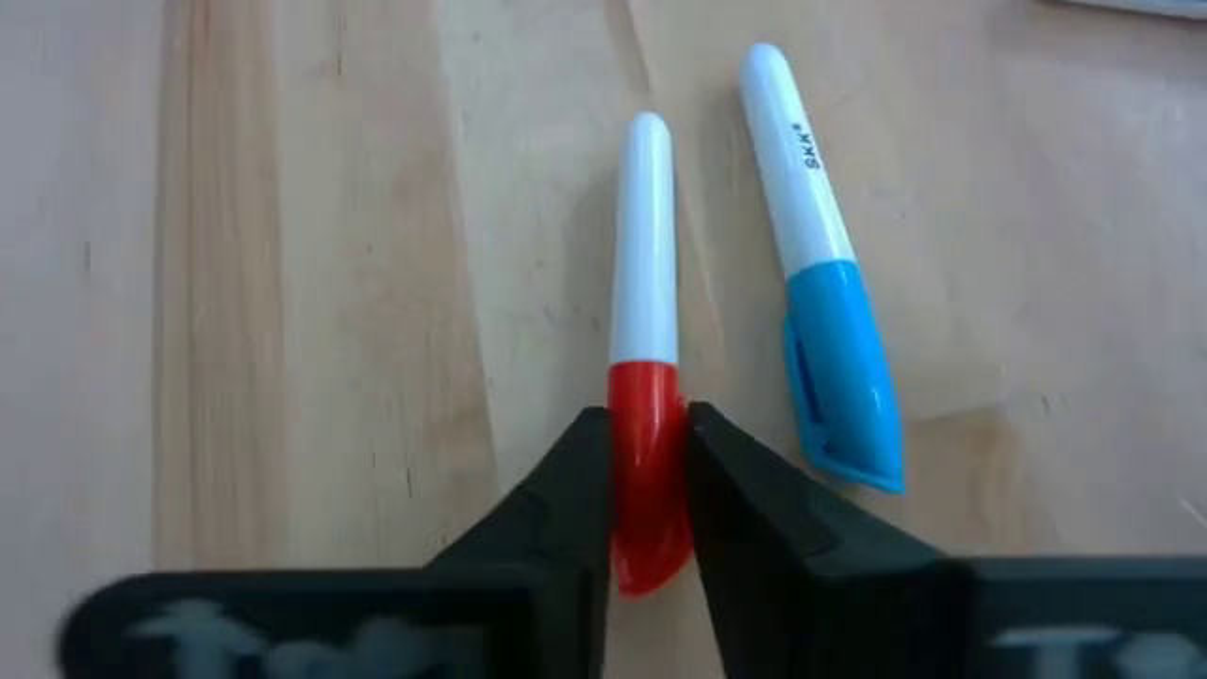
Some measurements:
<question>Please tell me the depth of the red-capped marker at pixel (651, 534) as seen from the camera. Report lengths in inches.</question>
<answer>Estimated at 3.4in.</answer>
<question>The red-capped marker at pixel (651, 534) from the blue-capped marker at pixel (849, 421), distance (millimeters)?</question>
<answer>I get 32mm.</answer>
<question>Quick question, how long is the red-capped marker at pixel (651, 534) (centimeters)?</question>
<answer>It comes to about 7.6cm.</answer>
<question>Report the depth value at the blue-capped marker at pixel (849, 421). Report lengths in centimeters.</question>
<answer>It's 8.4cm away.</answer>
